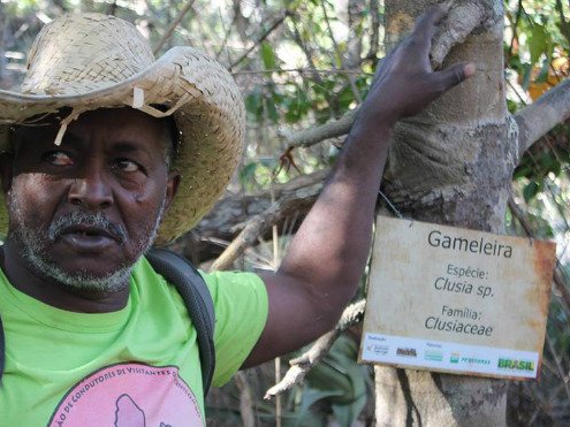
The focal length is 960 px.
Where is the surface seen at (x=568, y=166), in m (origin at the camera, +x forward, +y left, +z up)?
(3.37, -0.98, 0.16)

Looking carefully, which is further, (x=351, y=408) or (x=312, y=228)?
(x=351, y=408)

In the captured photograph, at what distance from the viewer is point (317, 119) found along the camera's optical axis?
3.89 m

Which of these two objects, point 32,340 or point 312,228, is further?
point 312,228

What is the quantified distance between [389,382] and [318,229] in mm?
454

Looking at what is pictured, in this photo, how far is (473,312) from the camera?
238cm

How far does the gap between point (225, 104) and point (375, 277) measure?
59 cm

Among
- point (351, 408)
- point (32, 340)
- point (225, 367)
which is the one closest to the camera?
point (32, 340)

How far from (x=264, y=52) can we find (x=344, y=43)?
1233mm

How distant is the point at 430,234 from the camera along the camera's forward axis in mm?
2323

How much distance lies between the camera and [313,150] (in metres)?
4.50

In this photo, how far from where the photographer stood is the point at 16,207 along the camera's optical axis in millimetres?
1907

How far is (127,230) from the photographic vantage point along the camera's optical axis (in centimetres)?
191

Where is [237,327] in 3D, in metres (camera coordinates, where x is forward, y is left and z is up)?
(2.16, 0.11, -0.26)

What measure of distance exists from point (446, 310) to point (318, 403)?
2346 millimetres

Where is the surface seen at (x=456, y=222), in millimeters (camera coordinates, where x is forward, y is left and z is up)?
(2356, -417, -22)

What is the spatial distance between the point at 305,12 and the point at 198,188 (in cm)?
213

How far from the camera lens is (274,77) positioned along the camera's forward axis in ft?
14.3

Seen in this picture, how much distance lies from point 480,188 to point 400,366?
1.55 ft

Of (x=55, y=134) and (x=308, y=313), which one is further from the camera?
(x=308, y=313)

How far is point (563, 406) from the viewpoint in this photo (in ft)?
16.8

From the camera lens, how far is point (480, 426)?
2372 millimetres

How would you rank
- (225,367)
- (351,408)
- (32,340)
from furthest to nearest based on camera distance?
(351,408) → (225,367) → (32,340)
